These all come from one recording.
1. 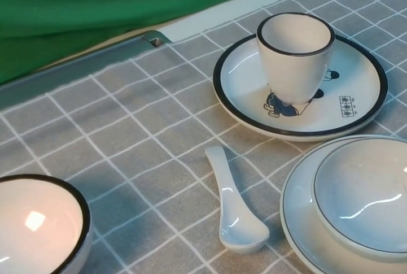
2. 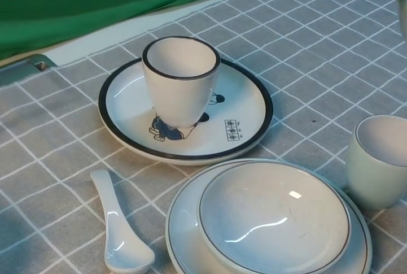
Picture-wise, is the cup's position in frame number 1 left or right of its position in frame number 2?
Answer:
right
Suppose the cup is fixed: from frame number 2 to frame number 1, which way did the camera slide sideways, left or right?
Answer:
left
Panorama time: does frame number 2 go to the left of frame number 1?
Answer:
no
